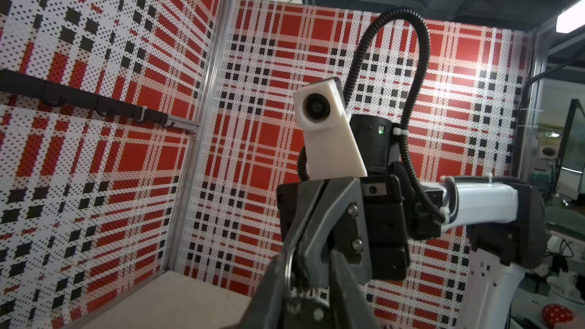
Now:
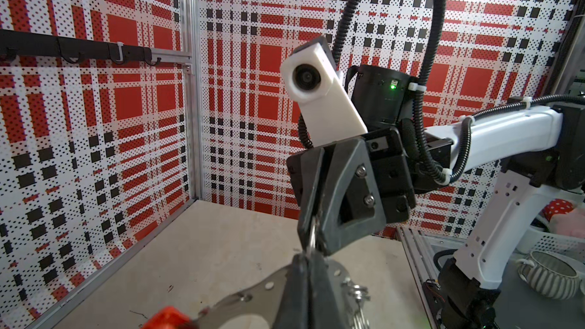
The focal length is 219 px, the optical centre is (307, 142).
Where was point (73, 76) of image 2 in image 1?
[96, 127]
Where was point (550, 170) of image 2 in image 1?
[515, 248]
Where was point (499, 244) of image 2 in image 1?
out of view
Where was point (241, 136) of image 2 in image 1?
[230, 203]
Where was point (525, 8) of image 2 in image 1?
[478, 116]
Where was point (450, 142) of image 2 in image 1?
moved
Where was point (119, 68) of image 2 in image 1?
[136, 127]
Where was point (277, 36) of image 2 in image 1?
[278, 117]
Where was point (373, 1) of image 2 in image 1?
[357, 99]
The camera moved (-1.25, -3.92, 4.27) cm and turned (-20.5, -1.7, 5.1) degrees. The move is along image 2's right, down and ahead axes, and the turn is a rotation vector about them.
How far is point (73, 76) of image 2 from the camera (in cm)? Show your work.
Match in image 1: (96, 127)
Lens distortion: small
With the camera's turn undone = (96, 127) rotated by (20.5, 1.7, -5.1) degrees = (89, 65)
Shift in x = 89 - 73 = 16 px
Pixels from centre = 89 - 307 = -218 px
Depth = (focal length * move right - pixels from centre * move ahead) / shift = (219 * (-1.25) - (-218) * 4.27) / 16 = (-273.75 - (-930.86)) / 16 = 657.11 / 16 = 41.1 cm
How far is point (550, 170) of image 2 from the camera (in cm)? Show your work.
Match in image 1: (515, 248)
Lens distortion: small, but non-square pixels can throw off triangulation
Depth by eye ≈ 31.6 cm
